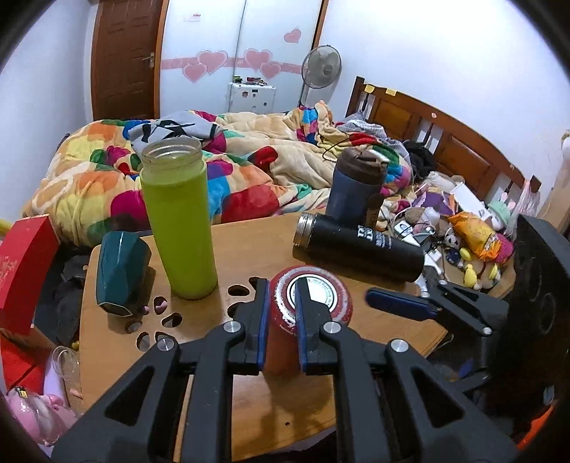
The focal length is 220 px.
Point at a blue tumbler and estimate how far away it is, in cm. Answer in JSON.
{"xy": [359, 174], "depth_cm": 29.1}
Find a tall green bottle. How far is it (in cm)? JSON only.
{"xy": [173, 174], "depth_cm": 14.9}
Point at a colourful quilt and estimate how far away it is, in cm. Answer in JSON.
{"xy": [270, 164], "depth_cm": 66.7}
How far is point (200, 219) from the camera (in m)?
0.19
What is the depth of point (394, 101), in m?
1.17
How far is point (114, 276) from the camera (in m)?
0.18
